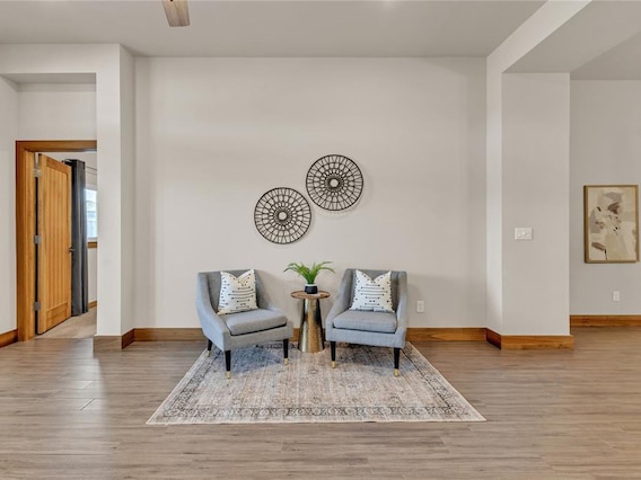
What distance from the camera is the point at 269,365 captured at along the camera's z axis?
360cm

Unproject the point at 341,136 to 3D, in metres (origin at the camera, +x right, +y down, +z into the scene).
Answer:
(0.24, -1.18, 4.45)

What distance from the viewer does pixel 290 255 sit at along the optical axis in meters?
4.44

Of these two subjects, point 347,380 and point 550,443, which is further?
point 347,380

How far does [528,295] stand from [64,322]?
228 inches

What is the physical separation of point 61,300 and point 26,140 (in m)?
2.12

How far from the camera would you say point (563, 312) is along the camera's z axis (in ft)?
13.9

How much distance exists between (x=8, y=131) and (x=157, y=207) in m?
1.81

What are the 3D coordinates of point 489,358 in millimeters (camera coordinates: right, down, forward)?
(1655, 1171, 3871)

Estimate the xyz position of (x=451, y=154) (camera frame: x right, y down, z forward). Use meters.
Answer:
(1.50, -0.97, 4.48)

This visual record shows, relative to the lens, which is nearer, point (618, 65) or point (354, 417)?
point (354, 417)

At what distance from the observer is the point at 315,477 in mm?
2008

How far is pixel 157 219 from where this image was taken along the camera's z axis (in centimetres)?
438

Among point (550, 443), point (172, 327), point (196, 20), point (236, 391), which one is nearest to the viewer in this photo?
point (550, 443)

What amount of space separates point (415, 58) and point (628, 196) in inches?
132

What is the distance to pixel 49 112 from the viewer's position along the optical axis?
4324 millimetres

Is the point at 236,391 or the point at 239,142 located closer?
the point at 236,391

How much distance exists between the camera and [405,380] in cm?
330

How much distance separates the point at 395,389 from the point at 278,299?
1794 millimetres

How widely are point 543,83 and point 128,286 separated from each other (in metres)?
4.99

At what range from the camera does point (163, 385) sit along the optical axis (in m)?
3.13

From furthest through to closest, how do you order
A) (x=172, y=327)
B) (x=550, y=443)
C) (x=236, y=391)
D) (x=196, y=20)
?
(x=172, y=327) > (x=196, y=20) > (x=236, y=391) > (x=550, y=443)

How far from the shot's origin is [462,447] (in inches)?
90.4
